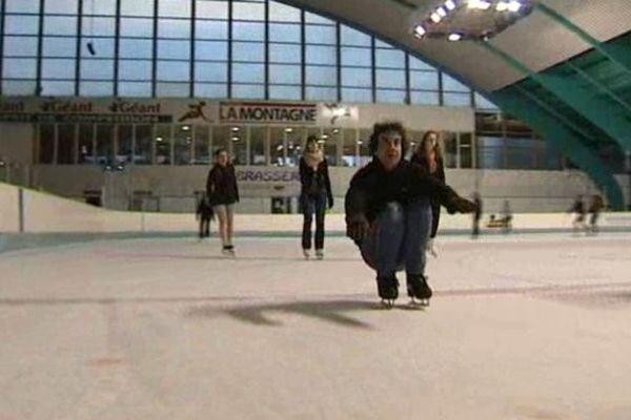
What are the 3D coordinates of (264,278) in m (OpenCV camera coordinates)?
(-0.37, 0.50, 4.86)

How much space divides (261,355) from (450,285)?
236 centimetres

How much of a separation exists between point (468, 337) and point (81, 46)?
34468mm

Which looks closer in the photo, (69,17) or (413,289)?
(413,289)

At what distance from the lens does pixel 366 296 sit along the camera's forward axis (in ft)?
12.4

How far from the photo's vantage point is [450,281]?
458cm

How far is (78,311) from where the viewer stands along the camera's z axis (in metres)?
3.20

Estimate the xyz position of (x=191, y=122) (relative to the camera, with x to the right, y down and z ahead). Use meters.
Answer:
(-6.01, -4.27, 32.66)

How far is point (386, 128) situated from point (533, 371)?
5.16 ft

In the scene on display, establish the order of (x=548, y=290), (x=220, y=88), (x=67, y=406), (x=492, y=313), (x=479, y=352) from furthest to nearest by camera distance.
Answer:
(x=220, y=88), (x=548, y=290), (x=492, y=313), (x=479, y=352), (x=67, y=406)

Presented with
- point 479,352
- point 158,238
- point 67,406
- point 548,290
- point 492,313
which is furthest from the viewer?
point 158,238

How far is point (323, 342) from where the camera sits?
8.13 feet

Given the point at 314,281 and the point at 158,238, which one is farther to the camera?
the point at 158,238

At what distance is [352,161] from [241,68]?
734cm

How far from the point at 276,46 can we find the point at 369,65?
4.95 metres

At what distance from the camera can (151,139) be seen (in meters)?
32.7

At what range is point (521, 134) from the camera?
36344 mm

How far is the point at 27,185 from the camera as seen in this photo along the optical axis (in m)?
12.3

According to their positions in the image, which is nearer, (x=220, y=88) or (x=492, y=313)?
(x=492, y=313)

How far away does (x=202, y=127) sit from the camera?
108 ft

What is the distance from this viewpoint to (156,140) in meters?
32.8

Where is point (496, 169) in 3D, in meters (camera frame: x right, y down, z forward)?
(9.50, -2.12, 35.19)

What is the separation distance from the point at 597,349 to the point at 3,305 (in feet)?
9.06
